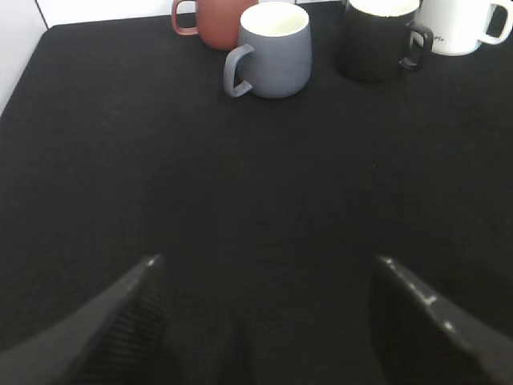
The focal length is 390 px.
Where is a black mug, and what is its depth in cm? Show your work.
Position in the image: (374, 48)
Edges: (341, 40), (433, 40)
Size in the image = 433 − 341 = 92 px
Physical size ≈ 10.0 cm
Distance from the camera = focal length × physical size / size in the image = 390 × 10.0 / 92 = 42.4 cm
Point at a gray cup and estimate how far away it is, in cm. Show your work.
Position in the image: (271, 59)
Edges: (236, 48), (311, 51)
Size in the image = √((311 − 236)² + (51 − 48)²) = 75 px
Physical size ≈ 8.8 cm
Distance from the camera = focal length × physical size / size in the image = 390 × 8.8 / 75 = 45.8 cm
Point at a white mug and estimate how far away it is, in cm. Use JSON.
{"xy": [458, 23], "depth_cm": 49.1}
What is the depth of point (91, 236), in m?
0.342
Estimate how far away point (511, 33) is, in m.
0.549
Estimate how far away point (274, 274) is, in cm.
31.1
